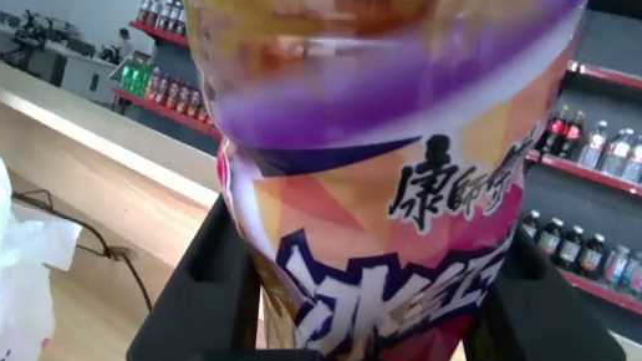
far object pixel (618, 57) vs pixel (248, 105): pixel (618, 57)
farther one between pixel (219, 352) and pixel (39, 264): pixel (39, 264)
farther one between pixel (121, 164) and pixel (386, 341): pixel (121, 164)
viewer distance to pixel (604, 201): 171.4 centimetres
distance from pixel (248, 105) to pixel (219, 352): 4.0 centimetres
